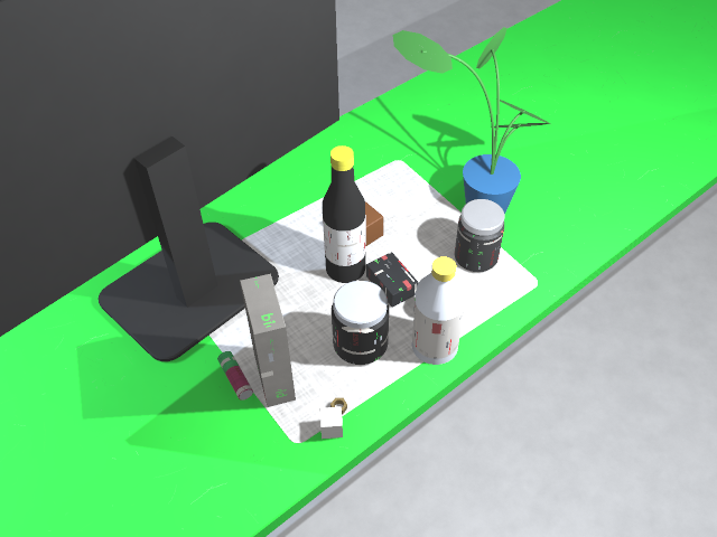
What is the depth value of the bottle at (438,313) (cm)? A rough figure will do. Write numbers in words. One hundred centimetres
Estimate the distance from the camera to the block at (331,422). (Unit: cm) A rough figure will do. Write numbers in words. One hundred centimetres
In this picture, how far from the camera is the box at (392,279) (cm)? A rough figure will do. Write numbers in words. One hundred fifteen centimetres
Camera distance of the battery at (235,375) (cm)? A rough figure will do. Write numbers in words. One hundred six centimetres
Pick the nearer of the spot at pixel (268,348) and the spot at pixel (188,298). The spot at pixel (268,348)
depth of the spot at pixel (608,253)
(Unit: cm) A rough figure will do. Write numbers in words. One hundred twenty-two centimetres
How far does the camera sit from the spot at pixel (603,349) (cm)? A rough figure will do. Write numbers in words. One hundred ninety-four centimetres
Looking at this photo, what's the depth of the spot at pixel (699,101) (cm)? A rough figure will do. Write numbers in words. One hundred forty-six centimetres
